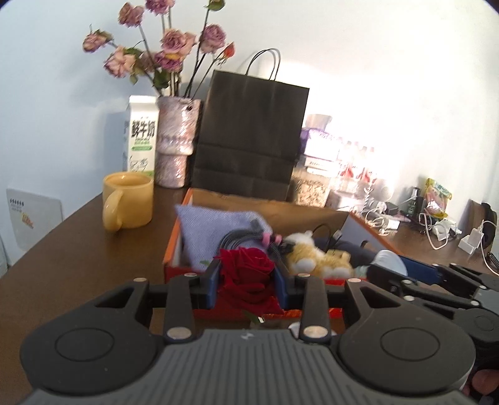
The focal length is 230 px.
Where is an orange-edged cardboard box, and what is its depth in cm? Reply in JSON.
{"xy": [288, 218], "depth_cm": 44.1}
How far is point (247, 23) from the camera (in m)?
0.533
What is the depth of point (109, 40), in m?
0.392
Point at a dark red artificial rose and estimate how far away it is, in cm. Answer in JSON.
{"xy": [246, 270], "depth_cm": 13.6}
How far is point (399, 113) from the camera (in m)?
0.654
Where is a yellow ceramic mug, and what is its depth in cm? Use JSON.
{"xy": [127, 193], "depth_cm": 34.0}
